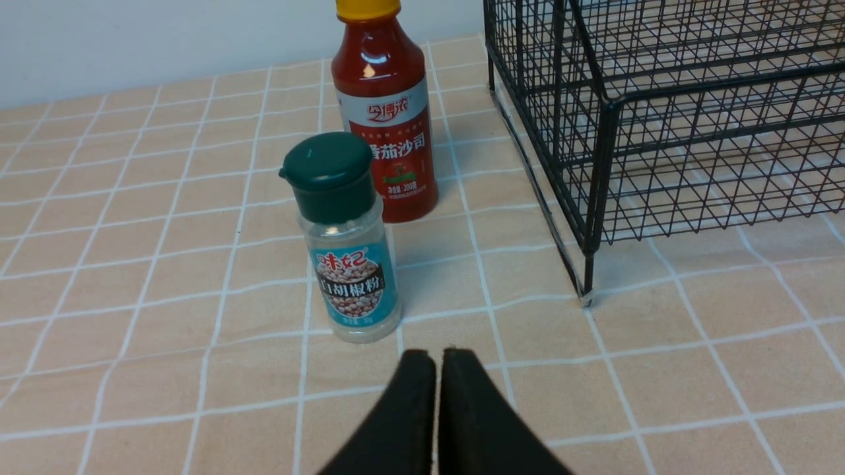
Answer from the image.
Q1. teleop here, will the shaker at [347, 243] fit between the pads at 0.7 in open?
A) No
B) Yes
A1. A

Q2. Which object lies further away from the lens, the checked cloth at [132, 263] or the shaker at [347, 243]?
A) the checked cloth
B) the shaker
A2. A

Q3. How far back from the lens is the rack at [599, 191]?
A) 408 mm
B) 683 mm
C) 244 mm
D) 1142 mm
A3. C

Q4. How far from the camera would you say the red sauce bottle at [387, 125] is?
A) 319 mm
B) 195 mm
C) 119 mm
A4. A

